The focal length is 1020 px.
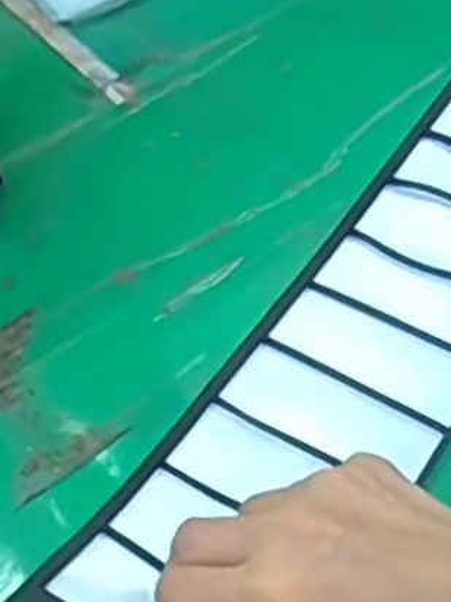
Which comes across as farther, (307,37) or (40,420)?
(307,37)

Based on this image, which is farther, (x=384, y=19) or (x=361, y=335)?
(x=384, y=19)

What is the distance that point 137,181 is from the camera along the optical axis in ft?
1.71

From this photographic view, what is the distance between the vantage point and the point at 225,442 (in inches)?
16.38

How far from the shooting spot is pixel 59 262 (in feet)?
1.61

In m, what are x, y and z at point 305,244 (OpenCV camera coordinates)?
(0.038, -0.026, 0.476)

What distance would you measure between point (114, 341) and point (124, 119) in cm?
14.8

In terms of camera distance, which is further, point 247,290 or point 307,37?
point 307,37

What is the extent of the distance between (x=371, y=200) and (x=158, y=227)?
4.13 inches

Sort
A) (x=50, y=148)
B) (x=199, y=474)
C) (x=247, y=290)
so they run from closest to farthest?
(x=199, y=474) < (x=247, y=290) < (x=50, y=148)

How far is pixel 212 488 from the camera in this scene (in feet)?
1.32

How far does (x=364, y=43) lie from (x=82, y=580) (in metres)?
0.34

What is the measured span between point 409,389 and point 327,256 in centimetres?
8.0

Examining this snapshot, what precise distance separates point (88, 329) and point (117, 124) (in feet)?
0.44

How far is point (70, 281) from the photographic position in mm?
483

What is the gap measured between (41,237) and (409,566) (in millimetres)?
273

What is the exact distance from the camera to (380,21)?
581 millimetres

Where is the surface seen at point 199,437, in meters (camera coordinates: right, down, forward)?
(-0.011, 0.056, 0.418)

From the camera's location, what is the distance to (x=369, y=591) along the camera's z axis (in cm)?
29.6

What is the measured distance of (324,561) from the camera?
0.30 m

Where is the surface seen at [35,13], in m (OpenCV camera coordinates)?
(-0.113, -0.171, 0.614)

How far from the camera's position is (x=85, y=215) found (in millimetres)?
510

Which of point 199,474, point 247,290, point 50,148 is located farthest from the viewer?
point 50,148
